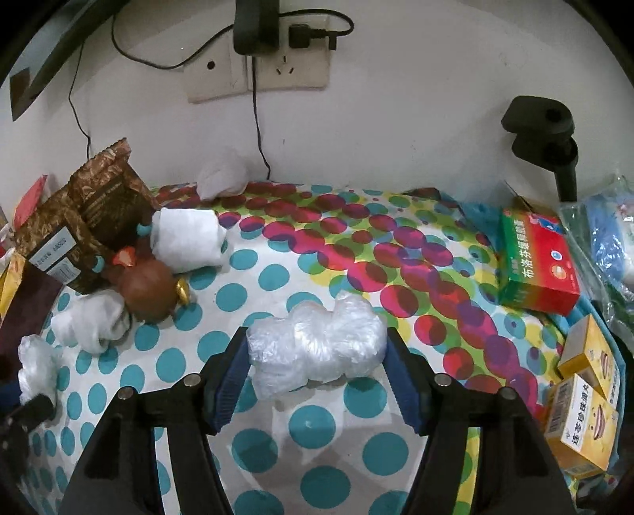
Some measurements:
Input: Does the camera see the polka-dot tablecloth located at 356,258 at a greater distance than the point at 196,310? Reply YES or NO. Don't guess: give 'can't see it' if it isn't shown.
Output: YES
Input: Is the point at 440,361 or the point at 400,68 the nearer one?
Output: Comparing the point at 440,361 and the point at 400,68, the smaller distance from the camera belongs to the point at 440,361.
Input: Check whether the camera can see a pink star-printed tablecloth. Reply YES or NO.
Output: NO
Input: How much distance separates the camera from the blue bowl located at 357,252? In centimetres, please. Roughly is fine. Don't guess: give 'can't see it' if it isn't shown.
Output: can't see it
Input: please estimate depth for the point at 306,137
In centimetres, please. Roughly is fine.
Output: The camera is separated from the point at 306,137 by 17 cm.
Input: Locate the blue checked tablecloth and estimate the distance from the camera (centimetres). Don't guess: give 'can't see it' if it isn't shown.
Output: can't see it
